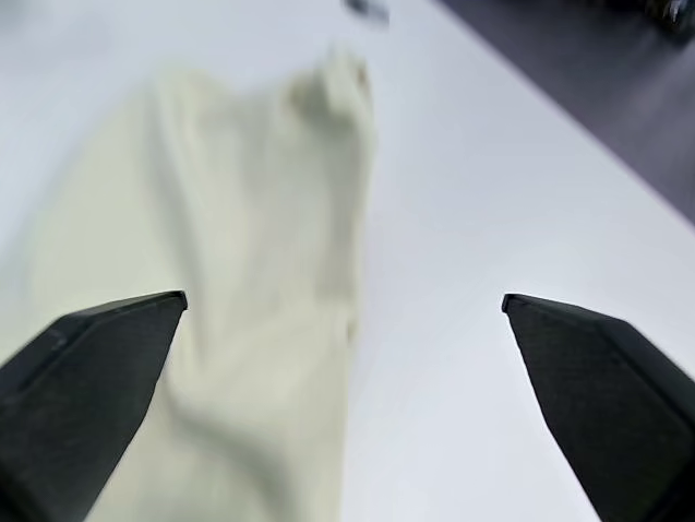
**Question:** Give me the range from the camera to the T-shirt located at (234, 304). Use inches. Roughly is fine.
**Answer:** 7 in.

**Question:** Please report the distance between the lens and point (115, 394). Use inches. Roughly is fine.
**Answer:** 3 in.

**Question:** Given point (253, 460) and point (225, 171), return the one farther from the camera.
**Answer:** Point (225, 171).

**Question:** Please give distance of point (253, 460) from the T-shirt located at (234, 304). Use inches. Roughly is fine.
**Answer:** 3 in.

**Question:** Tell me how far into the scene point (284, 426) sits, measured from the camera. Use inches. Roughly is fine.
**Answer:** 6 in.

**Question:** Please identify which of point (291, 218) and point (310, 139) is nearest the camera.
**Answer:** Point (291, 218).

